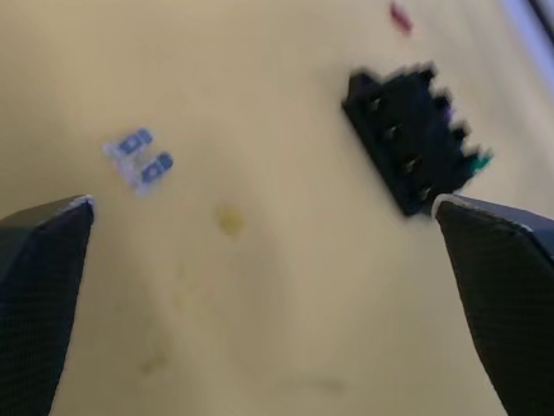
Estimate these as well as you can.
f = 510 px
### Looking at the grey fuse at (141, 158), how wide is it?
roughly 15 mm

